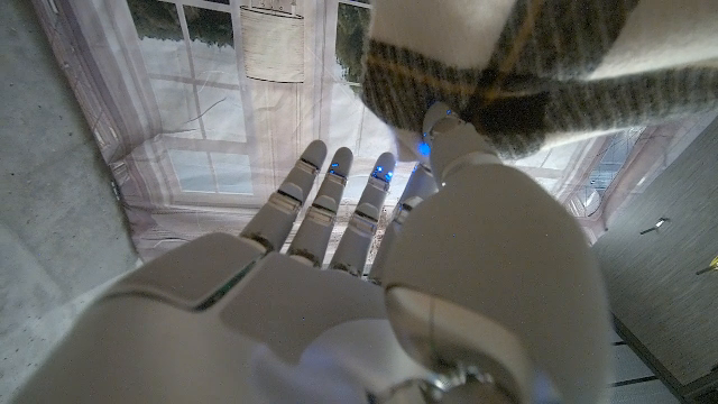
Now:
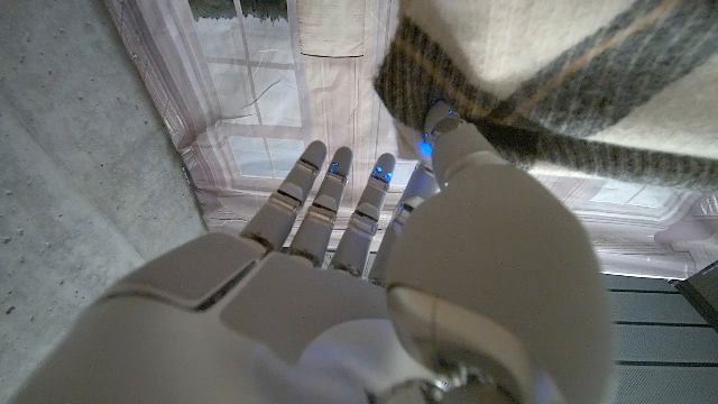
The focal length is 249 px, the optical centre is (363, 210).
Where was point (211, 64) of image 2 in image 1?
[154, 80]
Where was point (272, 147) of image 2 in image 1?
[215, 161]
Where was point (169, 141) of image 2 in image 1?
[98, 155]
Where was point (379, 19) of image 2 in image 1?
[316, 54]
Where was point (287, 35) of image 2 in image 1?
[233, 60]
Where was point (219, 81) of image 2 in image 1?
[161, 96]
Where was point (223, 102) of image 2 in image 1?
[165, 116]
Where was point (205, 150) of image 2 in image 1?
[141, 164]
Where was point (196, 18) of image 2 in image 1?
[141, 37]
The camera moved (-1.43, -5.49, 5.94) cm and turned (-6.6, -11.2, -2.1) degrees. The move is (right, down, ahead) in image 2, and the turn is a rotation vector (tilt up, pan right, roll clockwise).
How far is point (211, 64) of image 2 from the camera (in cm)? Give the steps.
In image 1: (154, 80)
Lens distortion: small, but non-square pixels can throw off triangulation
Depth by eye ~ 47.5 cm
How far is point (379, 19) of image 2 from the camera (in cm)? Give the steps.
In image 1: (316, 54)
Lens distortion: small, but non-square pixels can throw off triangulation
Depth by eye ~ 41.7 cm
